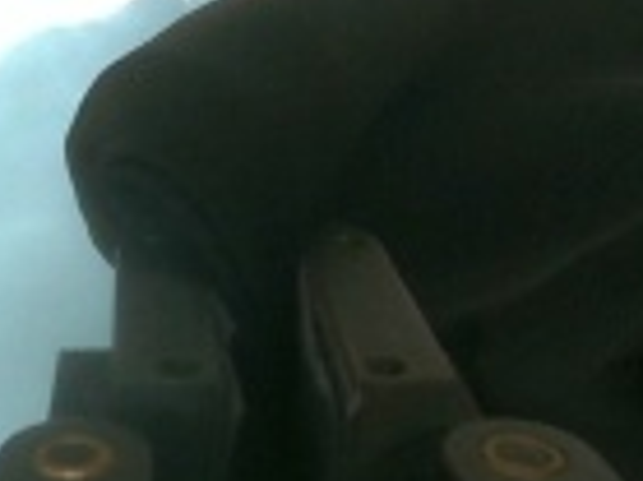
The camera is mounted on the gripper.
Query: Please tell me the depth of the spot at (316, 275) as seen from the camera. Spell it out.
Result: ten centimetres
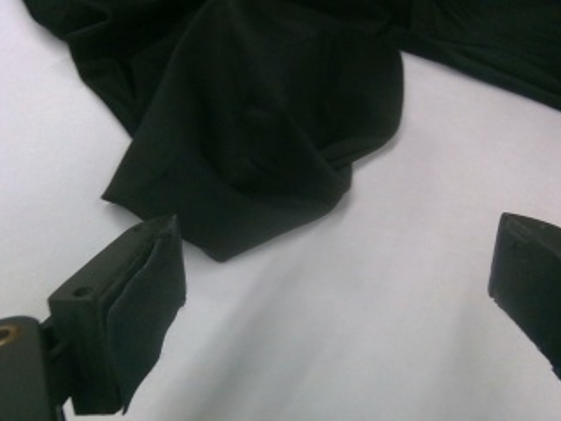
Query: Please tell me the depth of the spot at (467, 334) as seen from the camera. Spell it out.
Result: fifteen centimetres
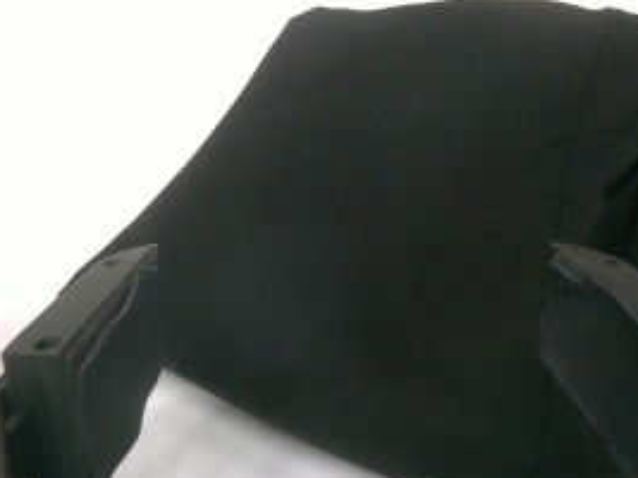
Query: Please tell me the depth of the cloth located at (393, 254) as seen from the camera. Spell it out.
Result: sixteen centimetres
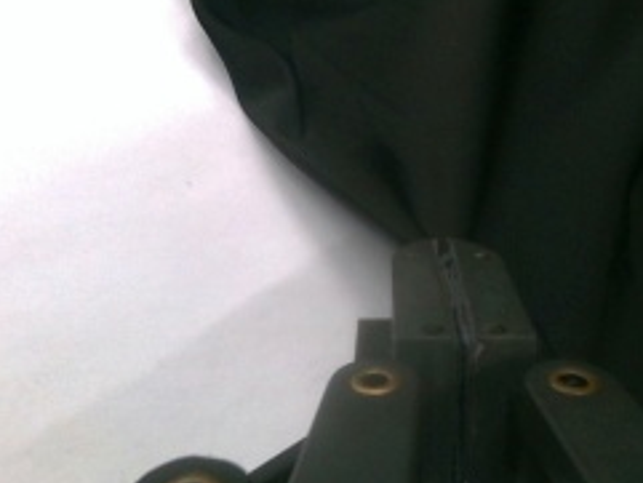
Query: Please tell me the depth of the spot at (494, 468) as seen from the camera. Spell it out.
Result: eight centimetres
